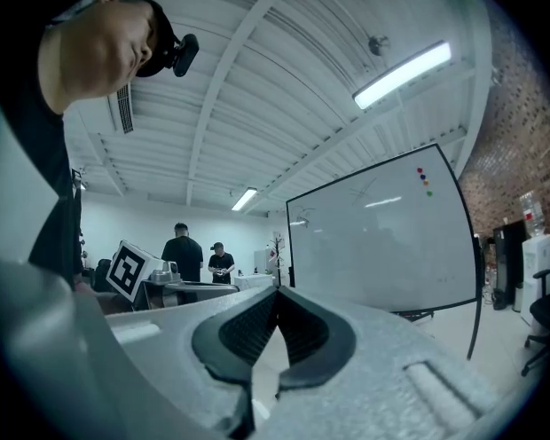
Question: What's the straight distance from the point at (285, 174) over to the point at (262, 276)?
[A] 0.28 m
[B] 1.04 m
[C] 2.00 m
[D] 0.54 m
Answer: C

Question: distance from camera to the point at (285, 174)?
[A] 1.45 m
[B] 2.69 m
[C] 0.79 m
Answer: B

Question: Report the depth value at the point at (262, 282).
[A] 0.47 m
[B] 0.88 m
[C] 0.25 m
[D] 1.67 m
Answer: D

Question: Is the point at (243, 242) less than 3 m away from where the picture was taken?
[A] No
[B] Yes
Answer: A

